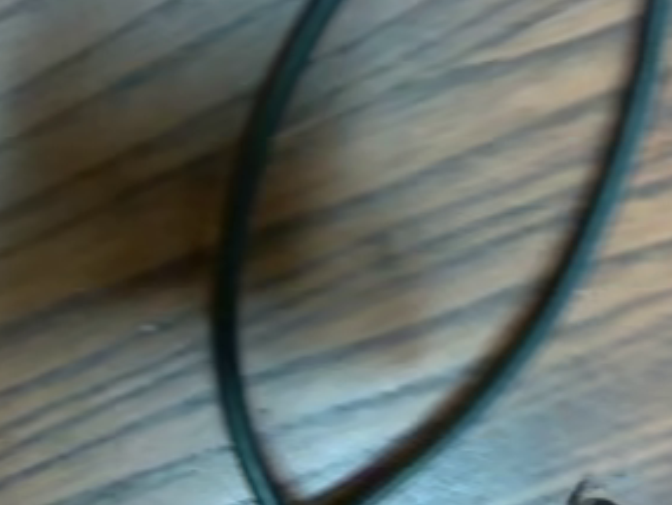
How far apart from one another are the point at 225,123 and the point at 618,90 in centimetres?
6.1

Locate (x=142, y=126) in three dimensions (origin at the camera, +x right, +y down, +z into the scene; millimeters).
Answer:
(-28, -18, 109)

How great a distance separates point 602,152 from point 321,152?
4.5cm

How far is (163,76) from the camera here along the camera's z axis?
10.8cm

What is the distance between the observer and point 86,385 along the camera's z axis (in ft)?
0.379

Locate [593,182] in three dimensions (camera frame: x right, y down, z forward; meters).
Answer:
(0.040, -0.011, 0.125)

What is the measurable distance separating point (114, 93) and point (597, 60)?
7.3 cm

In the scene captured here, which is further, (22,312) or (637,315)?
(637,315)

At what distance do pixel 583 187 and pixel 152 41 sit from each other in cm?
7.0

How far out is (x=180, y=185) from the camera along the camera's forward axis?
0.112 meters

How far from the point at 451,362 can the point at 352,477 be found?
0.025m

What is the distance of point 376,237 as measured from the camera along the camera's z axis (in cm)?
12.0

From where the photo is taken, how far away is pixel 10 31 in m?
0.103

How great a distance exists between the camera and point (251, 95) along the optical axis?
0.365 ft

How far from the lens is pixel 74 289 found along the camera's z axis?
11.2 cm

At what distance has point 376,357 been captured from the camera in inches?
4.88

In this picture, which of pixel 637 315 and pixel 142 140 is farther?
pixel 637 315

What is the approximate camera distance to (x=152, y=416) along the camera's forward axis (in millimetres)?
119

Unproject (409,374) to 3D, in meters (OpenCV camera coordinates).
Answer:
(0.012, 0.020, 0.126)

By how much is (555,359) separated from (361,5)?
65mm
